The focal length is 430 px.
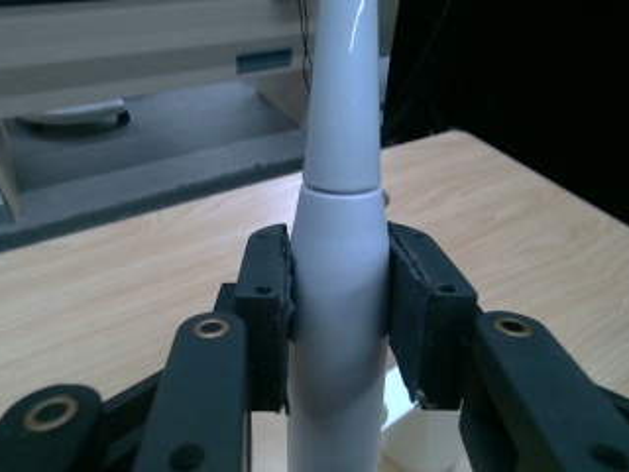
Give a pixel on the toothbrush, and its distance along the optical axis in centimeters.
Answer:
(343, 256), 8.9 centimeters

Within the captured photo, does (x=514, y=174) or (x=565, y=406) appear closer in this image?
(x=565, y=406)

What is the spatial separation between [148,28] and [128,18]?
2.34 inches

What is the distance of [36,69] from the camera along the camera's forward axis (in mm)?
1126

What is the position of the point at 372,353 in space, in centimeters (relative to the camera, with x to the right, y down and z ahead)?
(1.3, 2.6, 9.7)

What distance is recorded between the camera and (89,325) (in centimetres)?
35.5

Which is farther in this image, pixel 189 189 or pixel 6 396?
pixel 189 189

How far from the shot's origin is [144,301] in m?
0.380

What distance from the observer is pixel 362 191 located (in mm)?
90

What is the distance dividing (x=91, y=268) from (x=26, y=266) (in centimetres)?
6.3

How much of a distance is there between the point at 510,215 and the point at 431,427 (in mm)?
347

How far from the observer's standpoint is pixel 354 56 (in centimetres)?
8.4

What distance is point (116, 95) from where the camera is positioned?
1.282m

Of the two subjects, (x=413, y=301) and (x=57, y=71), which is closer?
(x=413, y=301)

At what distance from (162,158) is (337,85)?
1684 millimetres

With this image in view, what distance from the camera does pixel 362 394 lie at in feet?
0.333

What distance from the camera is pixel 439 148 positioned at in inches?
25.17

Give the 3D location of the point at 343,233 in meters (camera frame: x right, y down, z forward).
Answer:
(0.006, -0.001, 0.088)
